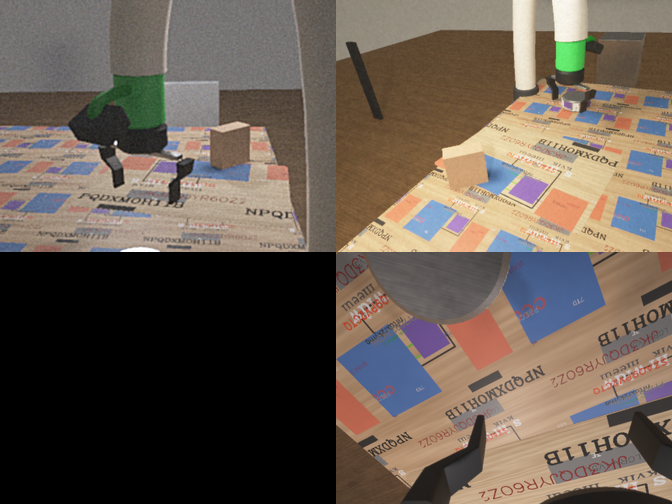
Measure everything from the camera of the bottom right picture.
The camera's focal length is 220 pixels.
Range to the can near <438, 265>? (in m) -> 0.125
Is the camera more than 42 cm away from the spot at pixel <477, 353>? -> no
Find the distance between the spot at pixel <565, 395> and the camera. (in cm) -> 19.9
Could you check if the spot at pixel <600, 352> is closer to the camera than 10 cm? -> no
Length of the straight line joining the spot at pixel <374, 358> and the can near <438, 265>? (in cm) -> 11.0
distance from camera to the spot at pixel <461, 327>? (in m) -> 0.175
